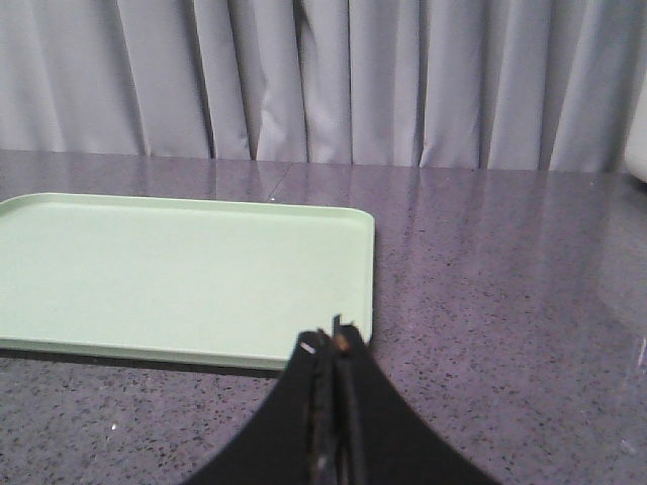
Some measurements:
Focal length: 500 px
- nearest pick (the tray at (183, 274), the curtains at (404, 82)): The tray
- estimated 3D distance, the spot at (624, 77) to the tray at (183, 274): 0.636 meters
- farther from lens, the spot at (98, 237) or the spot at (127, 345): The spot at (98, 237)
